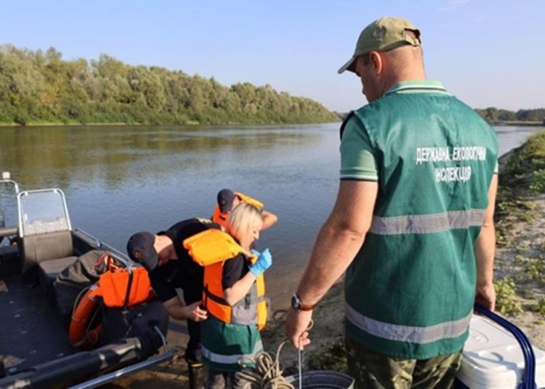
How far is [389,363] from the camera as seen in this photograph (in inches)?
60.6

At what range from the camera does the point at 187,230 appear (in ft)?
8.71

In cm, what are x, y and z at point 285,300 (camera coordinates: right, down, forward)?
(17, 146, 590)

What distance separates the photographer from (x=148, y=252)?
7.88ft

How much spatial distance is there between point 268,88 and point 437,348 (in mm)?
74805

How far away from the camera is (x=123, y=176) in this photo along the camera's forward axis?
15.6 metres

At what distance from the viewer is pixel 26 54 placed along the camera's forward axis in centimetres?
4881

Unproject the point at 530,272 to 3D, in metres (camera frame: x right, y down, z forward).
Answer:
(2.60, 0.79, 4.31)

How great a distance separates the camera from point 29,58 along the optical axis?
48719 mm

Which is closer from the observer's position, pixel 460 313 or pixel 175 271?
pixel 460 313

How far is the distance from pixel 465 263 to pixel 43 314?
4206 mm

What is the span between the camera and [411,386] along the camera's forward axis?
66.3 inches

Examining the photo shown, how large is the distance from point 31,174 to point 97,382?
14859 millimetres

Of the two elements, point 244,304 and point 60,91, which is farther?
point 60,91

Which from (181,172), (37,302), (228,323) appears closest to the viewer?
(228,323)

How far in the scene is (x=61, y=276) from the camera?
4008mm

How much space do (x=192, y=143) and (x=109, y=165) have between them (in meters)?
11.8

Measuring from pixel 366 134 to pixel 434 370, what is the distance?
97cm

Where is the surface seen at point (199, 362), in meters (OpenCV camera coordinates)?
(-0.54, 1.24, 3.16)

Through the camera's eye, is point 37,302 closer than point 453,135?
No

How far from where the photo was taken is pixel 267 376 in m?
2.03

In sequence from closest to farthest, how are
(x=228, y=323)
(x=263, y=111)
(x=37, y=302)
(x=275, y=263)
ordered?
(x=228, y=323) < (x=37, y=302) < (x=275, y=263) < (x=263, y=111)

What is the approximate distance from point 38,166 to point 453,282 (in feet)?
60.9
